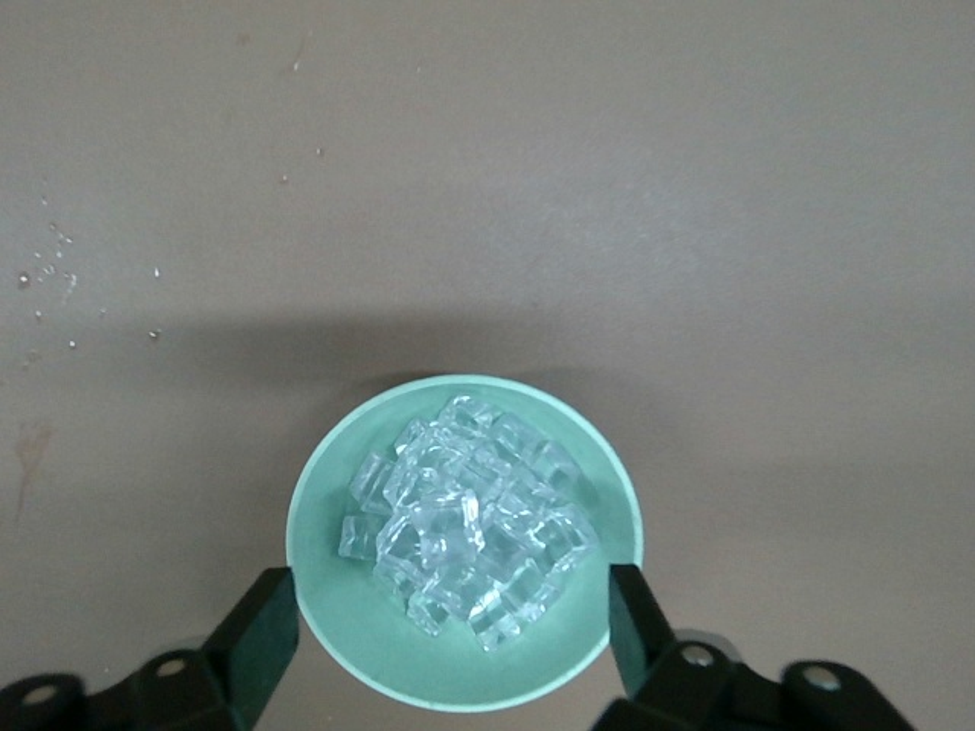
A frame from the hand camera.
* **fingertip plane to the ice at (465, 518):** 85 mm
